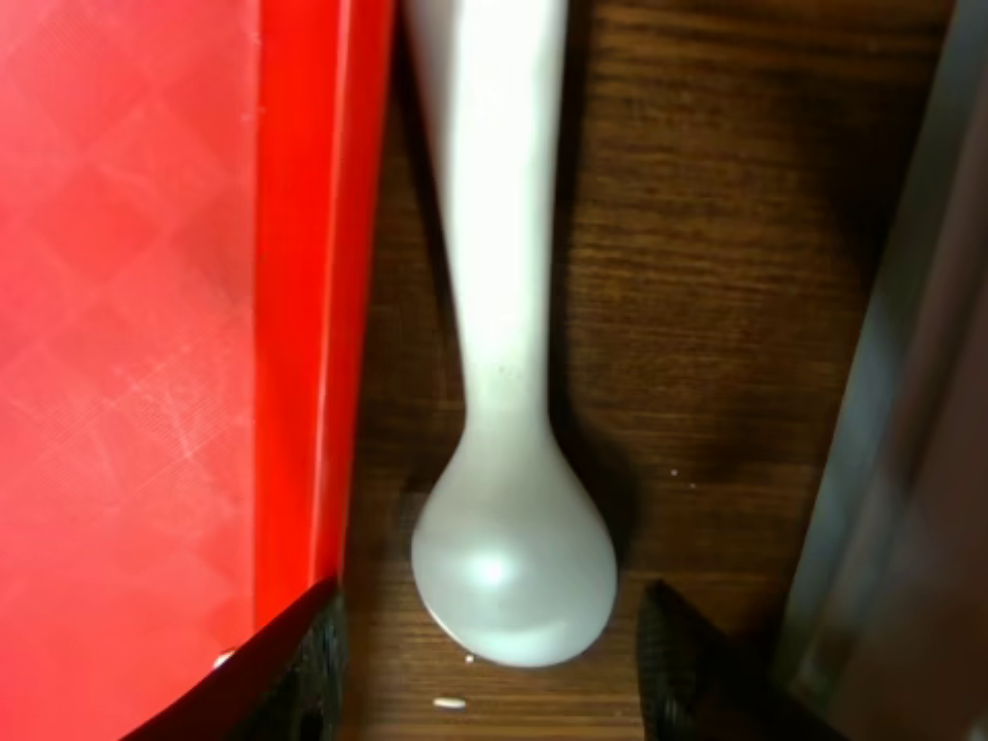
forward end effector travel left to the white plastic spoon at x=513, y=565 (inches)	0.4
